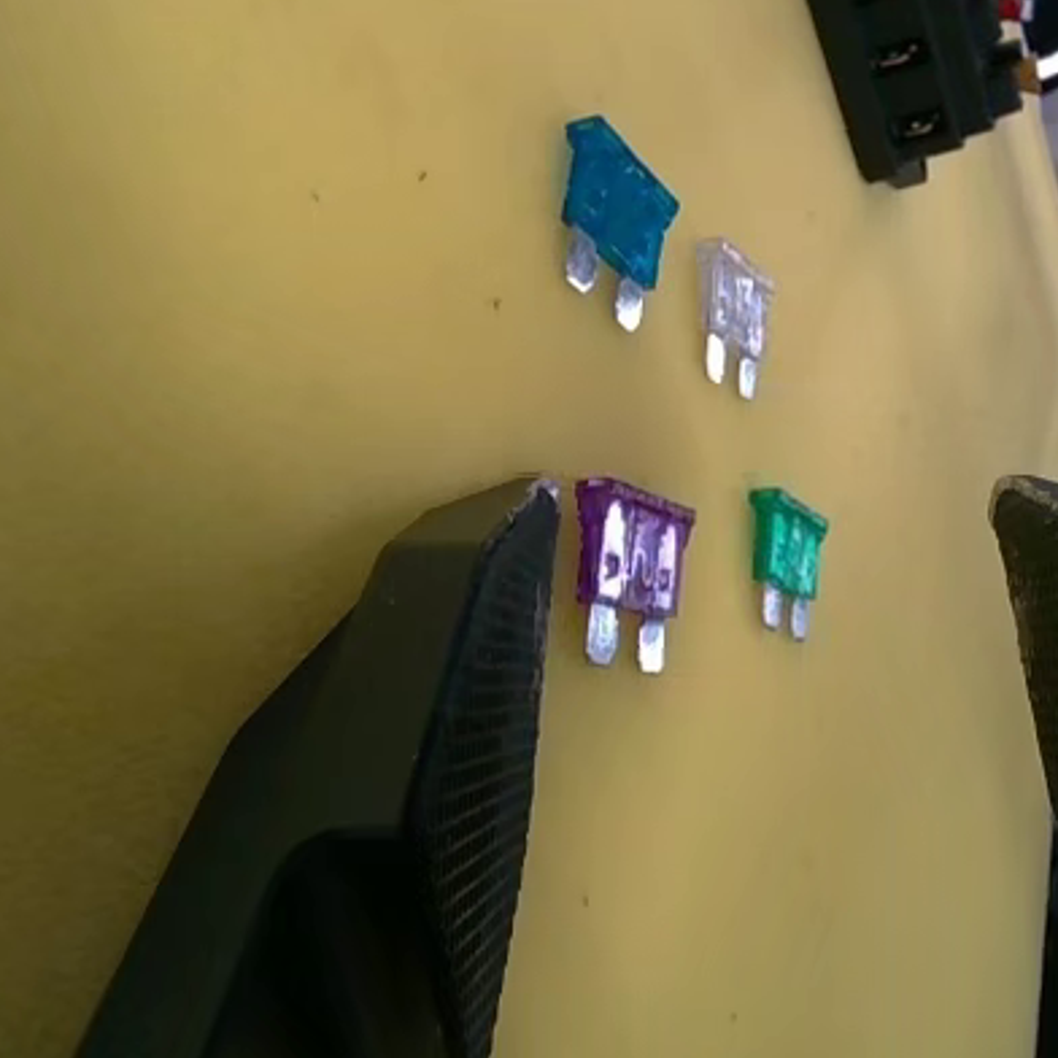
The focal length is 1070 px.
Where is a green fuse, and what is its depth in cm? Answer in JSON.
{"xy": [786, 527], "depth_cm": 15.1}
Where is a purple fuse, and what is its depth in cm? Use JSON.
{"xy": [635, 533], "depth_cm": 11.3}
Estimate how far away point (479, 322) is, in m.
0.100
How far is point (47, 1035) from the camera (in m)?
0.057
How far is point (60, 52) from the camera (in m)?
0.066
